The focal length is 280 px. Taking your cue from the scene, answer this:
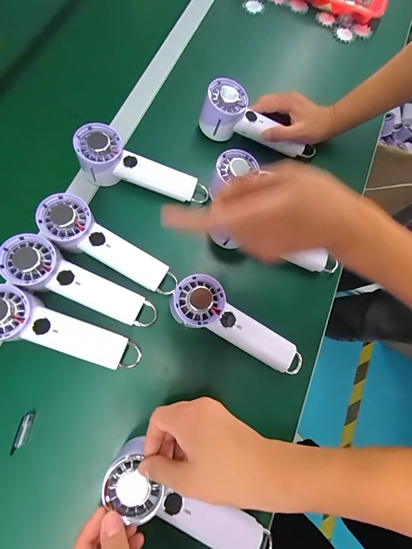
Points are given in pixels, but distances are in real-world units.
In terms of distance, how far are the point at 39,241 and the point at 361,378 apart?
3.972ft

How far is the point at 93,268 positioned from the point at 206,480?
10.91 inches

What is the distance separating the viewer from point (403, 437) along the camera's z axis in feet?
2.79

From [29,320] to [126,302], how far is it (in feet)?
0.38

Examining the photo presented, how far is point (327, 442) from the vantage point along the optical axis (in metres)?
1.03

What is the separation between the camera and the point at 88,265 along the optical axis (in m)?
0.37

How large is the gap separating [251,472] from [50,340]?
10.44 inches

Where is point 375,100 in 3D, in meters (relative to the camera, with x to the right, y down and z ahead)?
(0.249, -0.256, 0.407)

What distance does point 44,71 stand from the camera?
0.62 m

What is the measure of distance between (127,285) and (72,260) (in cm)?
8.0

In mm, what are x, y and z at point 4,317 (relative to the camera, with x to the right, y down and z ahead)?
(-228, 49, 314)

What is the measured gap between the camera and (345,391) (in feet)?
3.58

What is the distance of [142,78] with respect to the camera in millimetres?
503

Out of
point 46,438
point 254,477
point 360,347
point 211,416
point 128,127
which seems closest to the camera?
point 254,477

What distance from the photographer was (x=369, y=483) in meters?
0.21

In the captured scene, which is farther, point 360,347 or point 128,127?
point 360,347

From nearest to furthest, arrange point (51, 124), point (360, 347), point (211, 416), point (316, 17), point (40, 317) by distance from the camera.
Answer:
point (211, 416) < point (40, 317) < point (316, 17) < point (51, 124) < point (360, 347)

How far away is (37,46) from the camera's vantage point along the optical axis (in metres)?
0.52

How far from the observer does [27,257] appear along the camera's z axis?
33.0cm

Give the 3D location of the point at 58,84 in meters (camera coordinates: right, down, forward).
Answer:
(-0.382, -0.491, 0.715)

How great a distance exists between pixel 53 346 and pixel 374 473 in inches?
13.70

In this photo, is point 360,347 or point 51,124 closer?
point 51,124

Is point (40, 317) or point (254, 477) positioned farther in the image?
point (40, 317)
